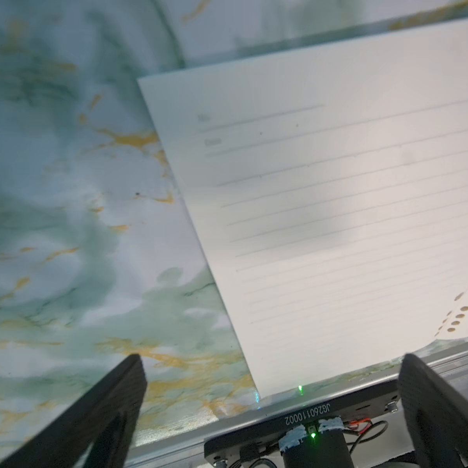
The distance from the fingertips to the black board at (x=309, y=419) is 204 millimeters.
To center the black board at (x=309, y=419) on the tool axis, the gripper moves 42 millimeters to the right and 182 millimeters down.
